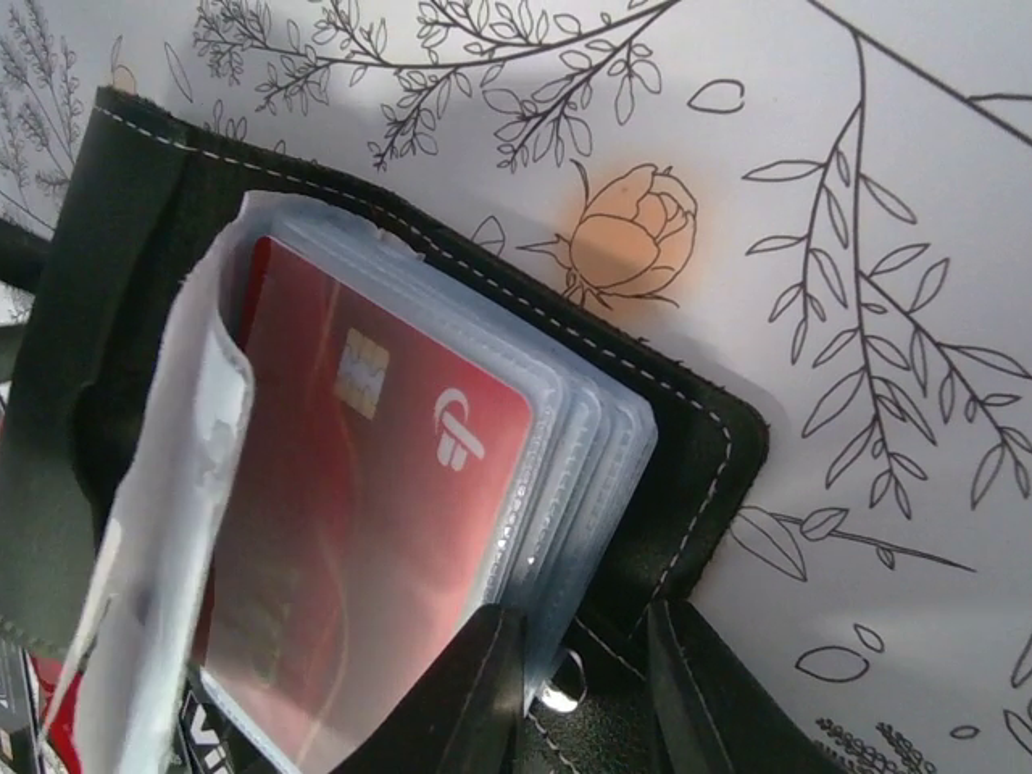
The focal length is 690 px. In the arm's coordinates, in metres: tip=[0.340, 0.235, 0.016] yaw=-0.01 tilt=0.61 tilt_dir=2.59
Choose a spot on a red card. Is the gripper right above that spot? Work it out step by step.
Red card: pixel (389, 428)
Going straight down, the gripper lands at: (597, 636)
Gap right in the image ≈ -0.023 m
Gap up in the image ≈ 0.030 m
Image right, in the arm's axes = (cos(yaw), sin(yaw)) = (cos(-0.01), sin(-0.01)) = (1.000, -0.010)
Image up, in the arm's axes = (-sin(yaw), cos(yaw)) = (0.010, 1.000)
Move = gap right × image right + gap up × image up = -0.023 × (1.000, -0.010) + 0.030 × (0.010, 1.000) = (-0.023, 0.030) m
New position = tip + move = (0.340, 0.235) + (-0.023, 0.030) = (0.317, 0.265) m
Distance to move = √((-0.023)² + 0.030²) = 0.038 m
Lined up (within 0.02 m)? 0.038 ≥ 0.02, so no
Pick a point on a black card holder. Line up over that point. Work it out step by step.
Black card holder: pixel (166, 176)
Going straight down, the gripper lands at: (597, 636)
Gap right in the image ≈ -0.072 m
Gap up in the image ≈ 0.067 m
Image right, in the arm's axes = (cos(yaw), sin(yaw)) = (cos(-0.01), sin(-0.01)) = (1.000, -0.010)
Image up, in the arm's axes = (-sin(yaw), cos(yaw)) = (0.010, 1.000)
Move = gap right × image right + gap up × image up = -0.072 × (1.000, -0.010) + 0.067 × (0.010, 1.000) = (-0.071, 0.068) m
New position = tip + move = (0.340, 0.235) + (-0.071, 0.068) = (0.269, 0.303) m
Distance to move = √((-0.071)² + 0.068²) = 0.098 m
Lined up before the move (within 0.02 m)? 0.098 ≥ 0.02, so no
